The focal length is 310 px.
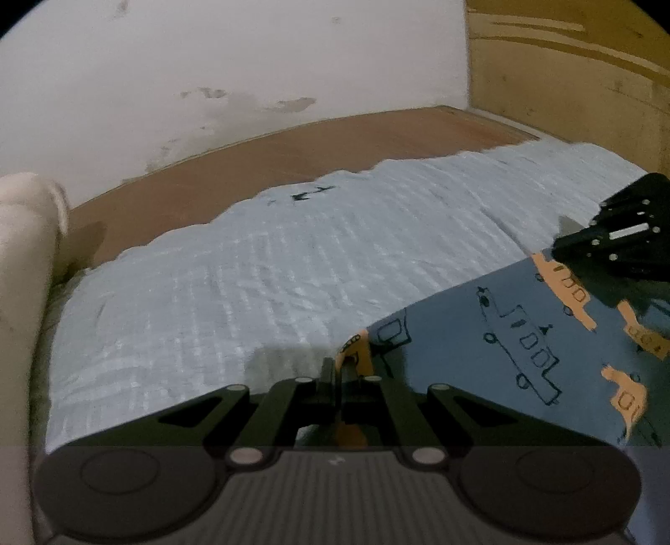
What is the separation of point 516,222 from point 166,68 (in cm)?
112.1

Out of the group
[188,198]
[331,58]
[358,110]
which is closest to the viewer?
[188,198]

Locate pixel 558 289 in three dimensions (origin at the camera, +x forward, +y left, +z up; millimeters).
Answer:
(211, -186, 1)

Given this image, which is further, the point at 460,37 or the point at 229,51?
the point at 460,37

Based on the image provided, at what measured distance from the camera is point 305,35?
0.812 metres

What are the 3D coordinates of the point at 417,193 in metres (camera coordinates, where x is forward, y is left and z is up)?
(0.373, -0.104, 0.124)

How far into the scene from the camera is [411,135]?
2.619 ft

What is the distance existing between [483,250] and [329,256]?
15.6 cm

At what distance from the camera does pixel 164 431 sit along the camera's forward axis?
0.062 meters

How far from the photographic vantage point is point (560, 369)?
0.162m

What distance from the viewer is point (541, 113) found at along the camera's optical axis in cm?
79.1

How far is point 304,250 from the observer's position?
31.7 centimetres

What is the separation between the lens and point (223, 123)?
0.941 m

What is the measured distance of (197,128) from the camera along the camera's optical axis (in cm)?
92.0

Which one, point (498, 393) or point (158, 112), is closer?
point (498, 393)

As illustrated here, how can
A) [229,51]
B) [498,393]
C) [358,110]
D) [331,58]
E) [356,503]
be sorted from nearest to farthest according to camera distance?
[356,503] → [498,393] → [229,51] → [331,58] → [358,110]

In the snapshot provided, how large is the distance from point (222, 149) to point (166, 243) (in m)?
0.711

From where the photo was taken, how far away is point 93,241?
59.0 centimetres

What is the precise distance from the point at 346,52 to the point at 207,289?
107.0cm

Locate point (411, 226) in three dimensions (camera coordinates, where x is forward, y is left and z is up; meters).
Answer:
(0.326, -0.081, 0.070)

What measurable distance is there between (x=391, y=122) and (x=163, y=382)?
102.0 centimetres

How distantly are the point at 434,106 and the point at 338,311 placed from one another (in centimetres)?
124.3

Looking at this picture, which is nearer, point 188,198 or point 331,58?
point 188,198
